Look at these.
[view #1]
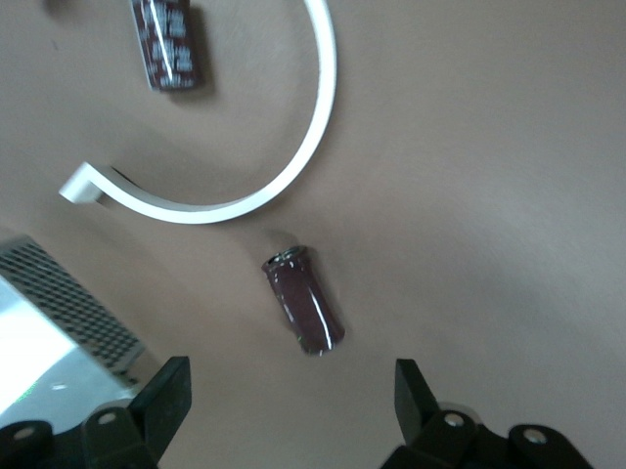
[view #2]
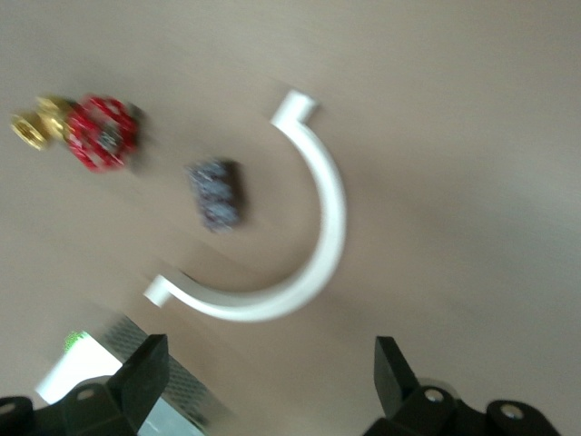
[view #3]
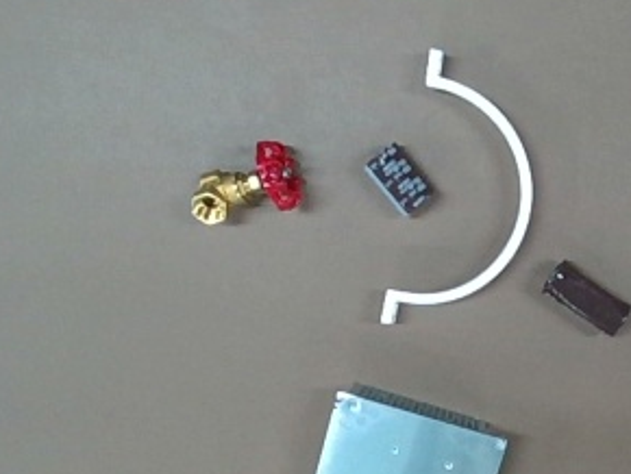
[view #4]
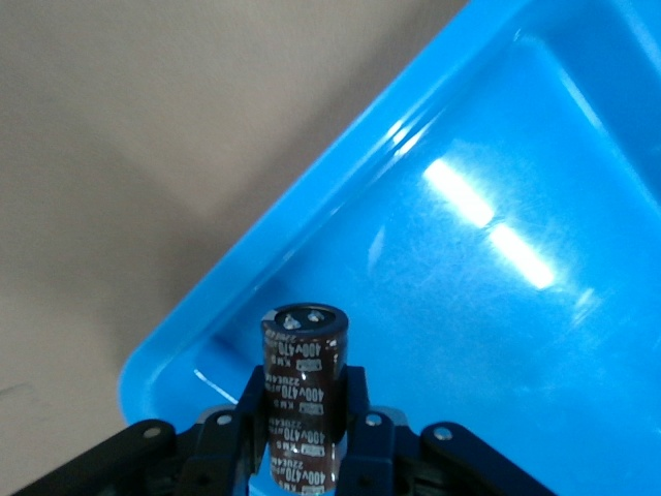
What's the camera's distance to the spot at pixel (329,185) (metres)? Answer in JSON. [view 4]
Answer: {"value_m": 0.138}
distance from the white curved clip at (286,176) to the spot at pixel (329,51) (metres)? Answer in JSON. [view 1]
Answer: {"value_m": 0.068}
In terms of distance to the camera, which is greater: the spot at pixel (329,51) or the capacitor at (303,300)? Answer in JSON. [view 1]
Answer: {"value": "capacitor at (303,300)"}
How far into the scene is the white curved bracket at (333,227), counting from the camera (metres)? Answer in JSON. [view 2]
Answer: {"value_m": 0.246}
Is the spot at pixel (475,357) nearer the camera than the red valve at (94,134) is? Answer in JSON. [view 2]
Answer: {"value": false}
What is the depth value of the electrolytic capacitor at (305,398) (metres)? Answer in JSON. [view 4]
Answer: {"value_m": 0.131}
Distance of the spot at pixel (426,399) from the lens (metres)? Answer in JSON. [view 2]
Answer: {"value_m": 0.103}
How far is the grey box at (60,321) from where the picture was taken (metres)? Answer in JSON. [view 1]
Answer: {"value_m": 0.222}
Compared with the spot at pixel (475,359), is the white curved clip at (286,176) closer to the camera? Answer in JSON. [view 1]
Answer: {"value": true}
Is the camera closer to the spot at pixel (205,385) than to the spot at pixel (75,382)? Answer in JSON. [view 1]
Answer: {"value": false}
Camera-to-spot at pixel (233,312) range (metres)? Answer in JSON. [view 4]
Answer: {"value_m": 0.181}
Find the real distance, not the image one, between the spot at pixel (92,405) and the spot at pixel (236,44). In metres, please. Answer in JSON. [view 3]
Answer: {"value_m": 0.300}
